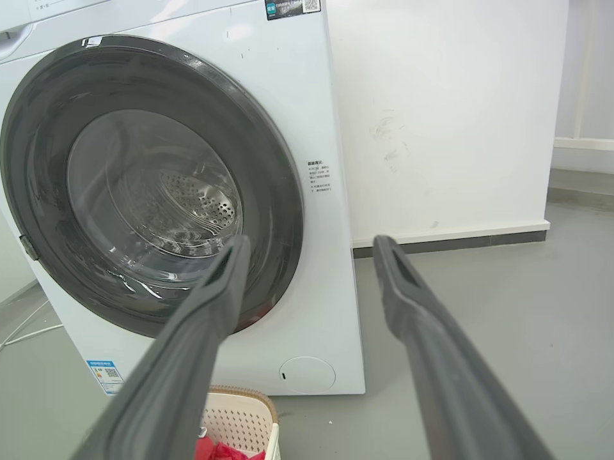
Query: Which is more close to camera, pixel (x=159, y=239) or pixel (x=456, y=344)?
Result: pixel (x=456, y=344)
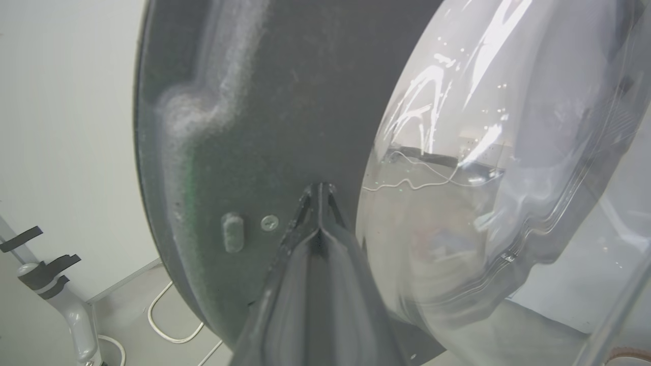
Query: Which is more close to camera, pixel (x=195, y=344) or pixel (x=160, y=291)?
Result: pixel (x=195, y=344)
